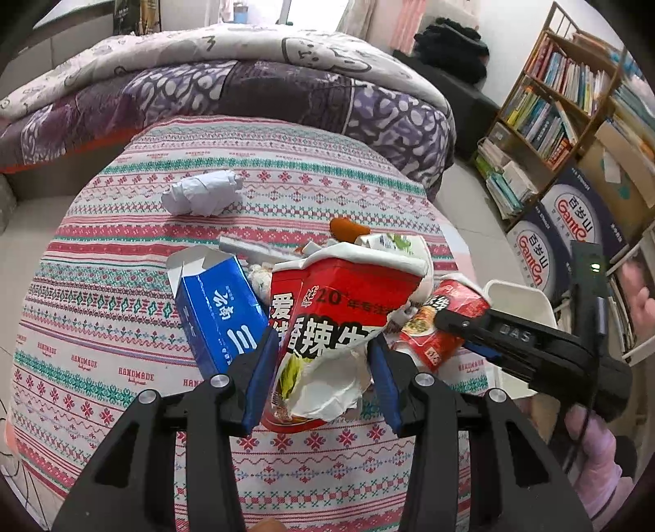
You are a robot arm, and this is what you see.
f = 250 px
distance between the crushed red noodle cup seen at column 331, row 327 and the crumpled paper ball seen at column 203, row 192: 22.1 cm
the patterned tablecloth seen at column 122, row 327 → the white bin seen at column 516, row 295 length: 56.4 cm
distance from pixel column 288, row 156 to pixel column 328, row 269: 31.0 cm
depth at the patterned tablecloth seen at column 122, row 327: 18.6 cm
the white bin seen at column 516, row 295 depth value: 35.0 cm
